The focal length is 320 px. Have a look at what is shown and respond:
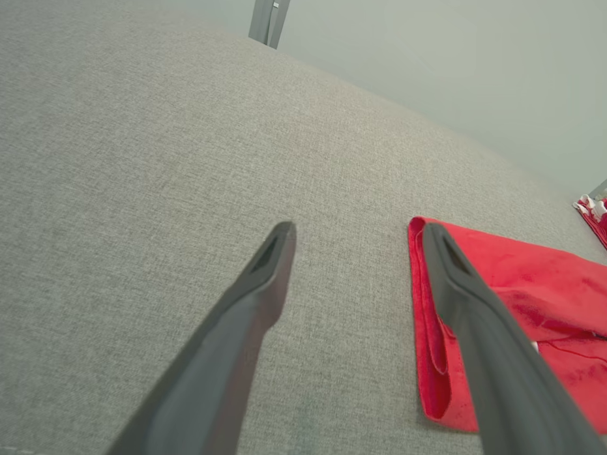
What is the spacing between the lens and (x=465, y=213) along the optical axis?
276 millimetres

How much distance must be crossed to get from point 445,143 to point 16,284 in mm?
402

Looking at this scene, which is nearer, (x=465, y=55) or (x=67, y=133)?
(x=67, y=133)

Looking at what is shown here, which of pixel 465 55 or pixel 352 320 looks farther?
pixel 465 55

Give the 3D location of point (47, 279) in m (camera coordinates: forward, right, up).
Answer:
(0.162, -0.118, -0.024)

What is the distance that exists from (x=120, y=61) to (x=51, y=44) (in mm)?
50

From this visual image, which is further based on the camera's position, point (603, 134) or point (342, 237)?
point (603, 134)

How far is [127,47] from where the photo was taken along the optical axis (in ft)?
0.923

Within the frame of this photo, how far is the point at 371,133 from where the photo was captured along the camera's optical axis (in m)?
0.314

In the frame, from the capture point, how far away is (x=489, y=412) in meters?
0.060

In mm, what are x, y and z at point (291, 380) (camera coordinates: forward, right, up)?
(167, -5, -78)

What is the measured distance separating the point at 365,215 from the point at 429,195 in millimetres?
80

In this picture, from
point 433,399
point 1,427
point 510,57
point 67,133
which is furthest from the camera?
point 510,57

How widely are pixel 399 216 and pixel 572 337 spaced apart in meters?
0.160

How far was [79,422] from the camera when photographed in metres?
0.146

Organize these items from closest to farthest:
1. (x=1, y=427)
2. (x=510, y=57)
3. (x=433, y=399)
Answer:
(x=1, y=427), (x=433, y=399), (x=510, y=57)

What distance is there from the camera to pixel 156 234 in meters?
0.185

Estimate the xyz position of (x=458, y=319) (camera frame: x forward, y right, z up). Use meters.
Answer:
(0.075, 0.038, -0.023)

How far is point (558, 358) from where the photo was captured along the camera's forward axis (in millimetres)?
203

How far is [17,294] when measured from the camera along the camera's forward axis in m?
0.157

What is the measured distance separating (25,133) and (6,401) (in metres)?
0.142

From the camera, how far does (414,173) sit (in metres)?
0.291

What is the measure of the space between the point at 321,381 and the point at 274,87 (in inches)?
10.40
